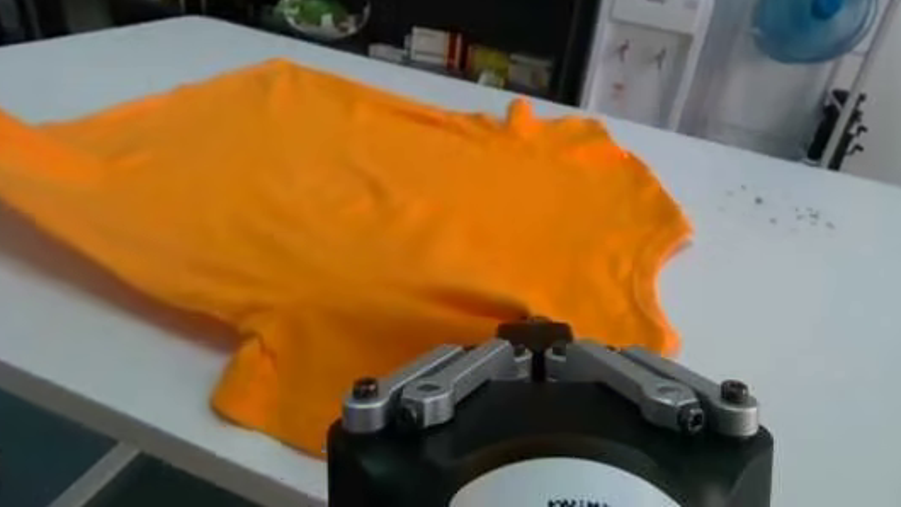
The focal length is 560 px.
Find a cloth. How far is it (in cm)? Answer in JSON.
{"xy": [328, 203], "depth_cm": 45.5}
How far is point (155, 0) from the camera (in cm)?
215.9
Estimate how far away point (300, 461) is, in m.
0.25
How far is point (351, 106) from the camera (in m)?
0.64
